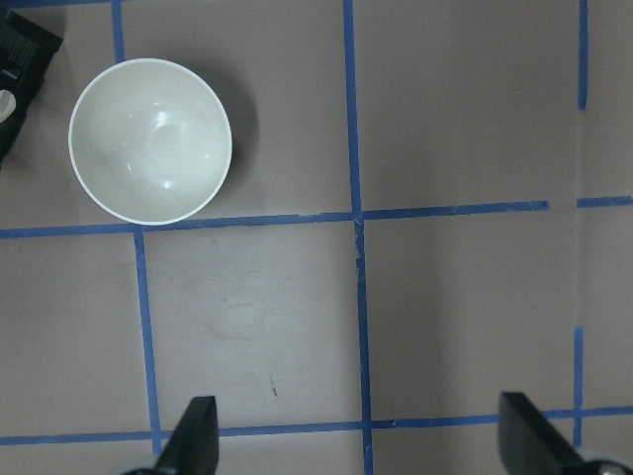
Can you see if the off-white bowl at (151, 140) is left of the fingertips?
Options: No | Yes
Yes

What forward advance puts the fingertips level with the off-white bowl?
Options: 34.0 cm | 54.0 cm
34.0 cm

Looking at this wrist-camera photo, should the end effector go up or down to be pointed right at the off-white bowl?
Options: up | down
up

